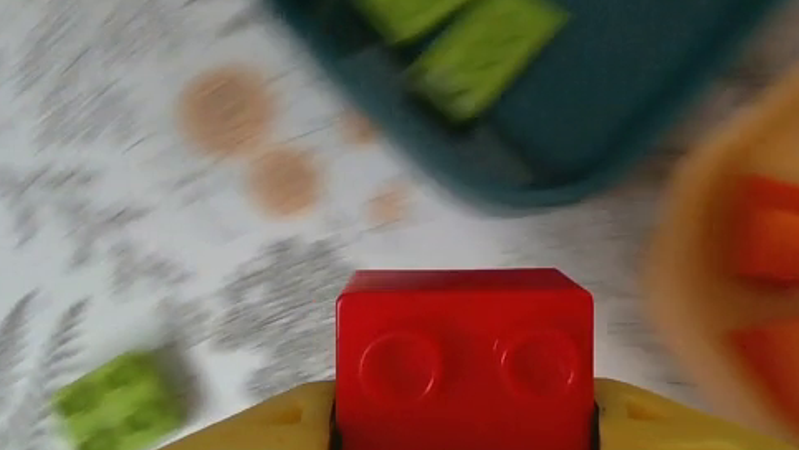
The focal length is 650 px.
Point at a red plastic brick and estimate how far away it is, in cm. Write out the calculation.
Pixel: (465, 392)
Opposite edges: (336, 418), (591, 418)
Size in the image = 591 - 336 = 255 px
Real size: about 3.0 cm
Depth = focal length * real size / size in the image = 650 * 3.0 / 255 = 7.6 cm
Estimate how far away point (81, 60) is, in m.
0.276
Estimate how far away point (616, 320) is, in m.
0.257
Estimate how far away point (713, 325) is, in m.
0.254
